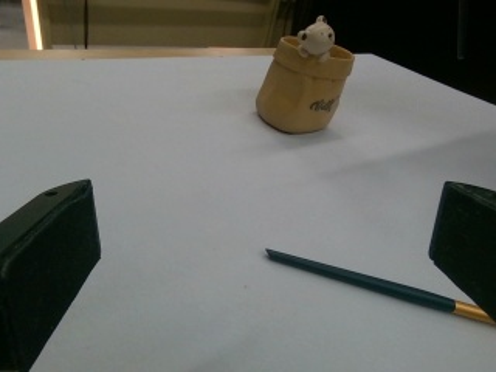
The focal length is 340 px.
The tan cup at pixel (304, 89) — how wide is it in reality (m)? 0.071 m
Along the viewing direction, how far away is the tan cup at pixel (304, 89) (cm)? 30.7 cm
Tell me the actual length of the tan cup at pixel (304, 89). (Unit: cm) 10.0 cm
